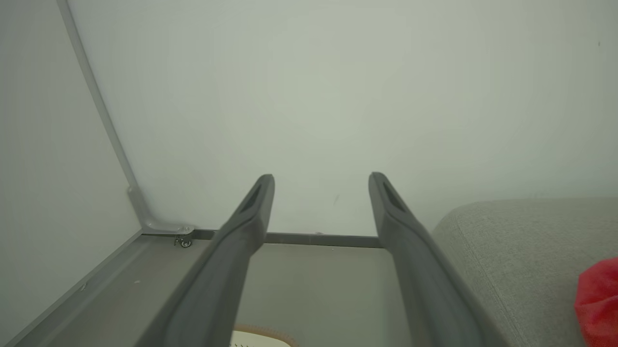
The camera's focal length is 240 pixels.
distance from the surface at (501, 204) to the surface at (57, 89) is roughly 46.8 inches
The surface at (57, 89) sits 26.9 inches from the camera.
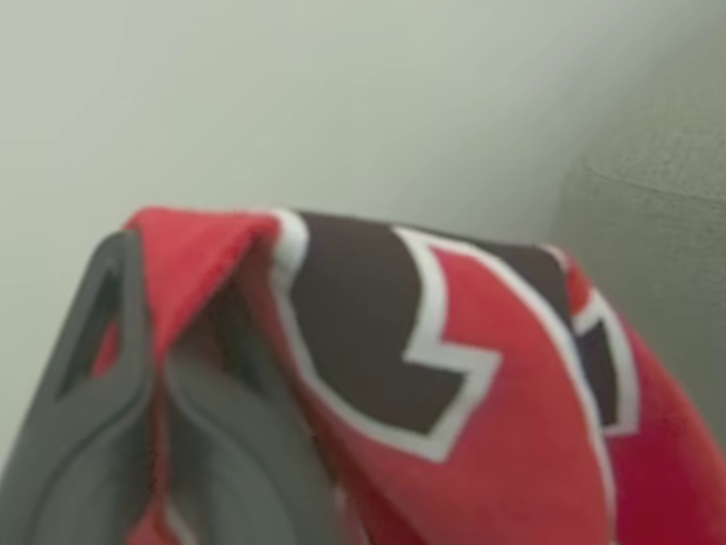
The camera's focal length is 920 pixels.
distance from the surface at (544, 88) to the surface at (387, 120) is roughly 9.2 inches
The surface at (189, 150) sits 30.5 inches from the camera.
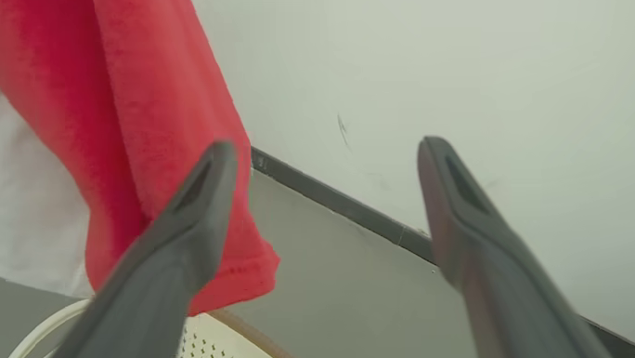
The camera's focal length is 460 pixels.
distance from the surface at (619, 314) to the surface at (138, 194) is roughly 31.8 inches
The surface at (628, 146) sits 24.5 inches from the camera.
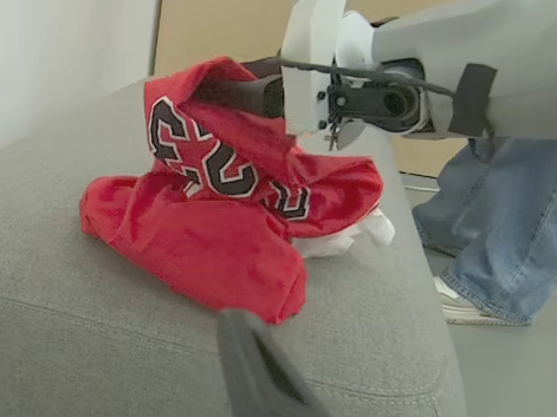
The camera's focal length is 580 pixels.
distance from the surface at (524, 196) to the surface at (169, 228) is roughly 37.3 inches
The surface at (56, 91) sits 54.7 inches from the camera.
